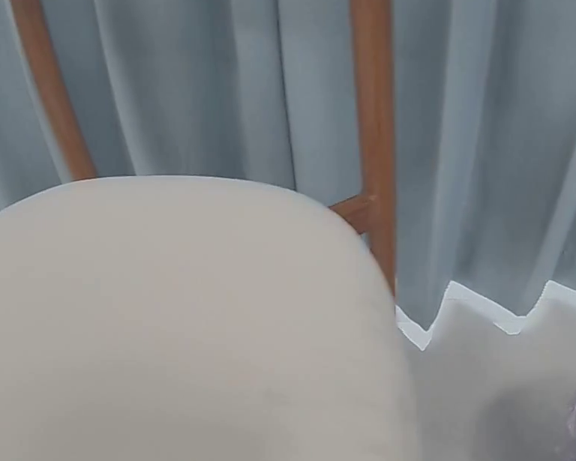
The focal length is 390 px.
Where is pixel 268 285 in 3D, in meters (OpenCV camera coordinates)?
(-0.010, 0.026, 0.189)

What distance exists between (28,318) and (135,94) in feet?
1.29

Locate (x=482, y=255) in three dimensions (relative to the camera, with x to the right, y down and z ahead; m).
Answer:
(0.339, 0.040, 0.623)

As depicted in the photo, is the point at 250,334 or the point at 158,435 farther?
the point at 250,334

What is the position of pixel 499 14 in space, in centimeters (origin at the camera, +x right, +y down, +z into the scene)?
(25.9, -29.4, 42.8)

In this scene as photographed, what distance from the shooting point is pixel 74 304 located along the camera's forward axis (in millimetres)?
199

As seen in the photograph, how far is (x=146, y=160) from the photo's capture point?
560 mm

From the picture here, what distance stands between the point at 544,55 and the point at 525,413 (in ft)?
1.73

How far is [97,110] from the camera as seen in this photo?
0.51 meters

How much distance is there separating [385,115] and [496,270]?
473 millimetres

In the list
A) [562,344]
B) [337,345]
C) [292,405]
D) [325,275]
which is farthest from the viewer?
[562,344]

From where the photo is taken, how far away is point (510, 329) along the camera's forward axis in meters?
0.62

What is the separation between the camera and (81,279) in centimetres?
21.6

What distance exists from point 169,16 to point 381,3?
0.32 m

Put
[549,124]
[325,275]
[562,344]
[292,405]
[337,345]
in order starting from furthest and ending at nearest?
[562,344] → [549,124] → [325,275] → [337,345] → [292,405]

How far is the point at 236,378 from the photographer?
14.7cm

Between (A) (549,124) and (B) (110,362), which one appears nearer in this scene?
(B) (110,362)

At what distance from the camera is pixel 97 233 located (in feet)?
0.83

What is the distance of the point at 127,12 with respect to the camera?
0.43 meters

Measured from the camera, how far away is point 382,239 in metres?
0.34

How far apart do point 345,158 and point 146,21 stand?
12.04 inches

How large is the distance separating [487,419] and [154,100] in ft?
2.20

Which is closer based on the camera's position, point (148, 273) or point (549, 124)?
point (148, 273)
